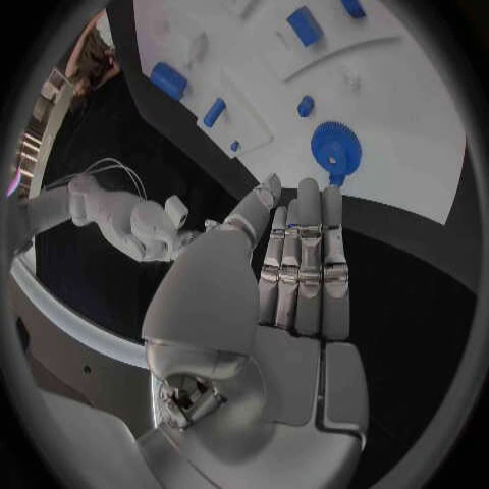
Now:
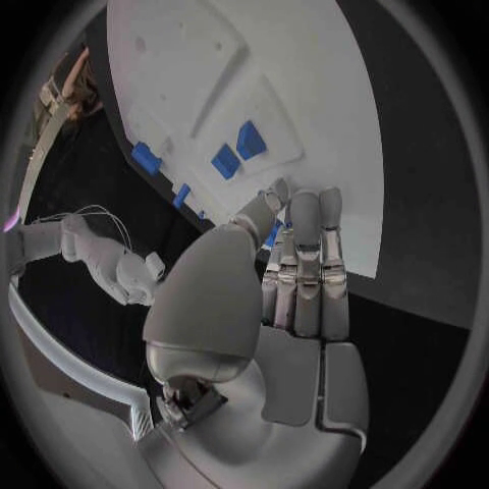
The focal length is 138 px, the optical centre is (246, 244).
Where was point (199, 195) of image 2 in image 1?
[236, 113]
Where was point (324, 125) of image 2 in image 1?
out of view
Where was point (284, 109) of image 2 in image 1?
out of view
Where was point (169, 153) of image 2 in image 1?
[199, 61]
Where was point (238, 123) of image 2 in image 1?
out of view
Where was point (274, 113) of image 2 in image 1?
out of view
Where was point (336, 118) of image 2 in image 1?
out of view
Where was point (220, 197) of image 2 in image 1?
[266, 109]
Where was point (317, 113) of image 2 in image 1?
out of view
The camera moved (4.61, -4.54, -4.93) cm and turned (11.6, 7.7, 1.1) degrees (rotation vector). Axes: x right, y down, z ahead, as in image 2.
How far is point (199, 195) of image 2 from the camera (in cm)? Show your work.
Same point in image 1: (236, 113)
Lens distortion: too large to triangulate
Estimated depth ≈ 24.6 cm
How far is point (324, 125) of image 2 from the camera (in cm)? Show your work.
Same point in image 1: out of view, so can't triangulate
Estimated depth ≈ 6.5 cm
